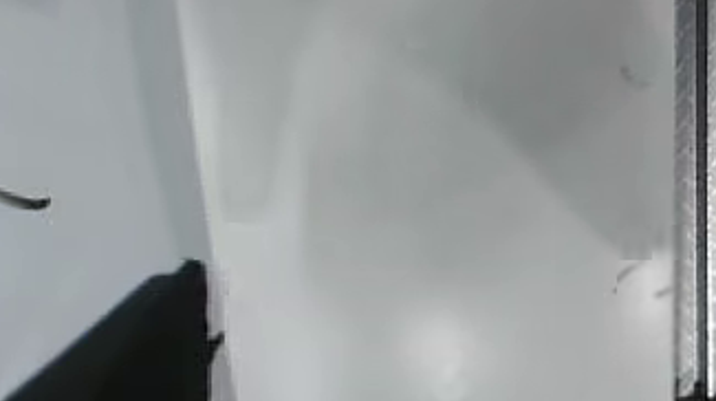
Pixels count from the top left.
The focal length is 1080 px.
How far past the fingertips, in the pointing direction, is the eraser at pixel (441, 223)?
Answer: 0.019 m more.
